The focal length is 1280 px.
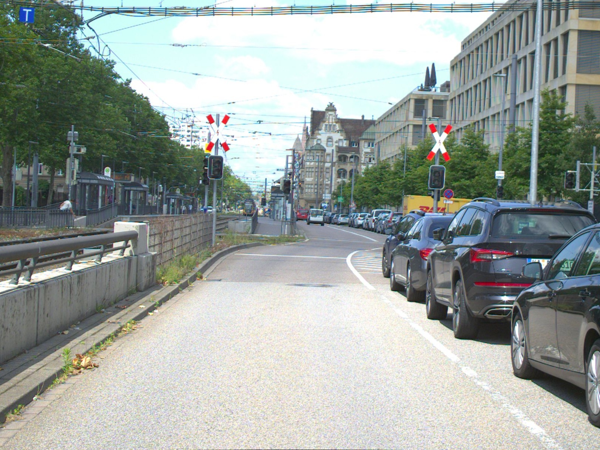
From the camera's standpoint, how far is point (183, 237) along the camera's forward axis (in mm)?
27344

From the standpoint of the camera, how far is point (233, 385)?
1069 cm

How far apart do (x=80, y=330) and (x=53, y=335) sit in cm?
108

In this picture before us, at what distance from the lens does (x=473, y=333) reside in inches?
571

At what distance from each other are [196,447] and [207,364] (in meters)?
4.06

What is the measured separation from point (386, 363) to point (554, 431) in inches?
148

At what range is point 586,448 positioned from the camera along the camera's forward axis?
27.2ft

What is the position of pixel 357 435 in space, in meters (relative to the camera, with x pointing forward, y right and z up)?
(8.47, 0.38, -1.38)

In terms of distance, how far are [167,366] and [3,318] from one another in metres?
1.89

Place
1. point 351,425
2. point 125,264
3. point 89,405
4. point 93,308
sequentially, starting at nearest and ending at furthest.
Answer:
point 351,425
point 89,405
point 93,308
point 125,264

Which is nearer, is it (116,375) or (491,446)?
(491,446)

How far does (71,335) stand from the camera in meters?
13.2

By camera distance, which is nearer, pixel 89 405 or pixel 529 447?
pixel 529 447

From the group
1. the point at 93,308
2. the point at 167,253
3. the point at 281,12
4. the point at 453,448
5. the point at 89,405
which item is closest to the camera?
the point at 453,448

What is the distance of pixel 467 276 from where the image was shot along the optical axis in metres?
15.6

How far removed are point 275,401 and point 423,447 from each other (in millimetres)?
2067

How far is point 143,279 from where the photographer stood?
785 inches

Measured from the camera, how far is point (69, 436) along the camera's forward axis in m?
8.16

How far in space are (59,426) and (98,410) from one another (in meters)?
0.65

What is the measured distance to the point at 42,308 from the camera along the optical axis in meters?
12.0

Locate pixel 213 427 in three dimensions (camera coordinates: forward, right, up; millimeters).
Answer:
(8639, -579, -1352)

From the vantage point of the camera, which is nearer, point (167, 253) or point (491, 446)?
point (491, 446)

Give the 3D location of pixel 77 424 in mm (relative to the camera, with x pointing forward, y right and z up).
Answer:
(8671, -1507, -1336)
